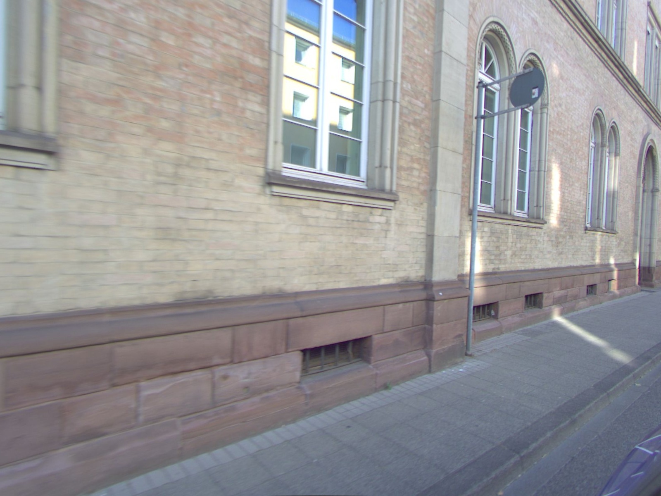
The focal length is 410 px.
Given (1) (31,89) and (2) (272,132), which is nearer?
(1) (31,89)

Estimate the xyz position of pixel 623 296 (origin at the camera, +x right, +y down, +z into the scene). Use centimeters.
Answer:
(769, 124, 1103)

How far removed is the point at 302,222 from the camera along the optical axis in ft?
10.8

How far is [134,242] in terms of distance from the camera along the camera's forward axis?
2.42 metres

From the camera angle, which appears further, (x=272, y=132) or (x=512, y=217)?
(x=512, y=217)

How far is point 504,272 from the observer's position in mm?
6532

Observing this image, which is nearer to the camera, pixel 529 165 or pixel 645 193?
pixel 529 165

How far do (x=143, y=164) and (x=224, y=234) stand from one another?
671 millimetres

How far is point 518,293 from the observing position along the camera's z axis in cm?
677

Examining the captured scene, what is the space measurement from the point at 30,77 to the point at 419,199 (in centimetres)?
343

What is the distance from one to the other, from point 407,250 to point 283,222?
5.31 ft

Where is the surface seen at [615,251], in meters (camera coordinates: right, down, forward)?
(7.68, 0.10, 11.28)

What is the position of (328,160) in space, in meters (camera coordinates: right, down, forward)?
(-0.02, -0.86, 4.22)

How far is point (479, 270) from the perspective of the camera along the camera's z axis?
19.8ft

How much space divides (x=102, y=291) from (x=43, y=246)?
0.37m

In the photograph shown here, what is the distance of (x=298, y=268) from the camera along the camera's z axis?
3273 millimetres

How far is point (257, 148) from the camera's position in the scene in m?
2.96

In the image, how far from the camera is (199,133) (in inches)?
104

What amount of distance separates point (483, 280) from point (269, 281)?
3860 millimetres

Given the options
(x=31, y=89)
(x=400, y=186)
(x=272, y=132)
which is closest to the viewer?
(x=31, y=89)

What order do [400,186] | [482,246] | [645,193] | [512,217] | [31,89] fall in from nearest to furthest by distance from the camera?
[31,89] < [400,186] < [482,246] < [512,217] < [645,193]

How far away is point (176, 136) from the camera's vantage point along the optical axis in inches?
101

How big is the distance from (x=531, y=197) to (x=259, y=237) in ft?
20.9
